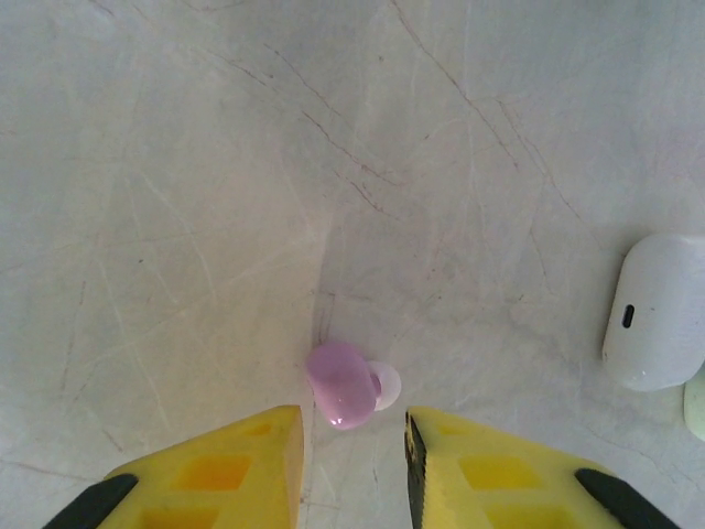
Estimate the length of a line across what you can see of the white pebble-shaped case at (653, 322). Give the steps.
Physical size ≈ 5.7 cm
Edges: (653, 235), (653, 390)
Size in pixels = 390 - 235 = 155 px
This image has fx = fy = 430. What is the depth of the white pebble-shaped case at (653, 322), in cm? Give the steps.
Depth = focal length × physical size / size in pixels = 430 × 5.7 / 155 = 15.8 cm
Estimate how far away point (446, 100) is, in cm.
10.7
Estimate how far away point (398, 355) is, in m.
0.120
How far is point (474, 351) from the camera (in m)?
0.134
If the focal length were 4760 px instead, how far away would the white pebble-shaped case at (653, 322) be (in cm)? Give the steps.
Depth = focal length × physical size / size in pixels = 4760 × 5.7 / 155 = 175.0 cm
